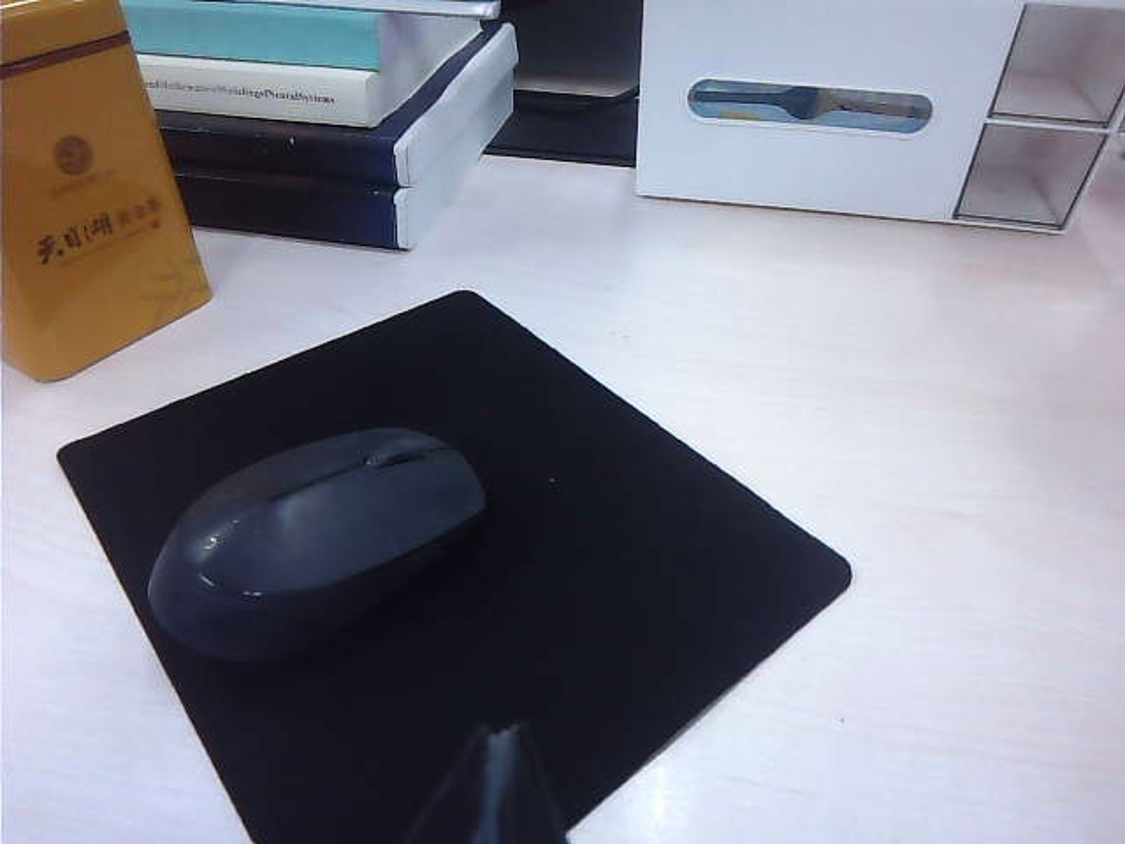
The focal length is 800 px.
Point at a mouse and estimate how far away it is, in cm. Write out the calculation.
Location: (303, 540)
Opposite edges: (168, 630), (446, 445)
Apparent span = √((446 − 168)² + (630 − 445)²) = 334 px
Actual span ≈ 9.5 cm
Distance = focal length × actual span ÷ apparent span = 800 × 9.5 ÷ 334 = 22.8 cm
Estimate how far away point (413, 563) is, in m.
0.240
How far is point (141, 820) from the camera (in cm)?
19.5
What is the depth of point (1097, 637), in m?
0.239
